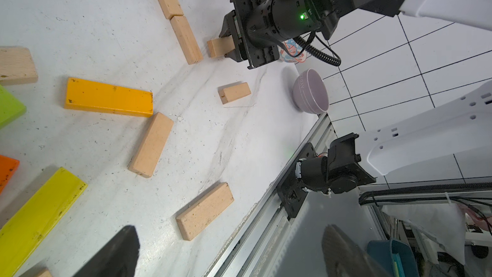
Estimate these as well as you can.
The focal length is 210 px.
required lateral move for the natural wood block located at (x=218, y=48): left
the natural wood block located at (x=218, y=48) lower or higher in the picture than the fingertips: higher
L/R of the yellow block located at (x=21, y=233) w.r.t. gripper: left
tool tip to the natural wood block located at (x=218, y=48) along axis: 33.3 centimeters
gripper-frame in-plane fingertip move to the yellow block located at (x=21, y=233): 16.2 centimeters left and 6.6 centimeters down
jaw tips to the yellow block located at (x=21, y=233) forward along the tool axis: 4.8 centimeters
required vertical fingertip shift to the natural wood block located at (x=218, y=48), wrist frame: 1.4 centimeters up
